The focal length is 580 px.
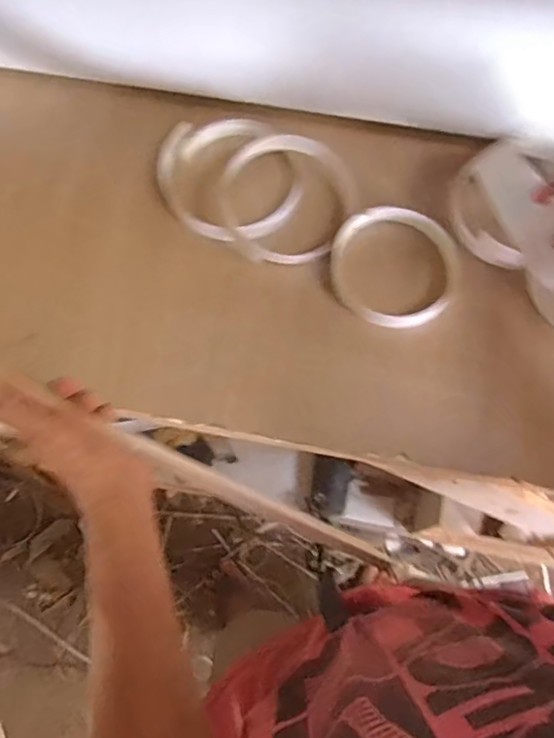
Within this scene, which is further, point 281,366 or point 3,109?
point 3,109

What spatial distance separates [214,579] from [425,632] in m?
0.930

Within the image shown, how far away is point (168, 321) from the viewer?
57.7 centimetres

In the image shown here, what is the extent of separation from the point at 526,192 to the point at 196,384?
33.5 centimetres

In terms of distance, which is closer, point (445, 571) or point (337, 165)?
point (337, 165)

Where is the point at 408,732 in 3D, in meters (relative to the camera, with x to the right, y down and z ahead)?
(0.059, 0.164, 0.260)

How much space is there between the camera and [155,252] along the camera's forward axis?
0.599 m

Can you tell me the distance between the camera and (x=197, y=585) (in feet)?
3.978

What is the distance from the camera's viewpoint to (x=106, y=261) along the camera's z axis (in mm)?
597

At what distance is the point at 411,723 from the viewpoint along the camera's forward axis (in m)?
0.268

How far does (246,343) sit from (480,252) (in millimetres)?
248

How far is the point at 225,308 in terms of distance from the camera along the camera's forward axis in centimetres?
58.0

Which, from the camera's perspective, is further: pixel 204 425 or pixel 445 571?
pixel 445 571

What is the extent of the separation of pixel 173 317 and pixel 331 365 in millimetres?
166

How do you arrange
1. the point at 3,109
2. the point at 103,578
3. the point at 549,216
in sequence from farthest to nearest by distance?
the point at 3,109, the point at 549,216, the point at 103,578

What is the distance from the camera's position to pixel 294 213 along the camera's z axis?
612 millimetres

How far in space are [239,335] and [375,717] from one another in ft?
1.207

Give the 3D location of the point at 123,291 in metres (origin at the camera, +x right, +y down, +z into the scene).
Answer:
(-0.156, -0.078, 0.586)

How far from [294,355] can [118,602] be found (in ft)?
0.961

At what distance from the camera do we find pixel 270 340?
574mm

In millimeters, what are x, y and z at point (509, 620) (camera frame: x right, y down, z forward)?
(137, 149, 340)

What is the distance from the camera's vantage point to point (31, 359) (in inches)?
21.67

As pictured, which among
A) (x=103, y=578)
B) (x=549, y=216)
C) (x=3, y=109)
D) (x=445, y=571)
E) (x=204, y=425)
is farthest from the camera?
(x=445, y=571)
